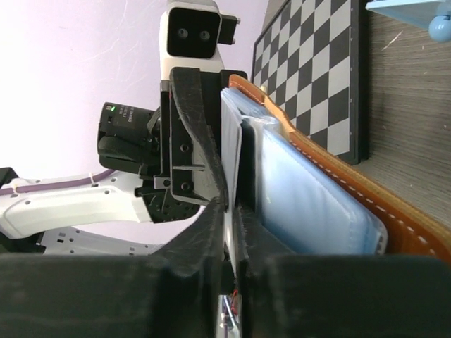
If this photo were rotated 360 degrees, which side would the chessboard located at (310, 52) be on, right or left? right
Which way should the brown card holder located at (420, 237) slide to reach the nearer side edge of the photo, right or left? right
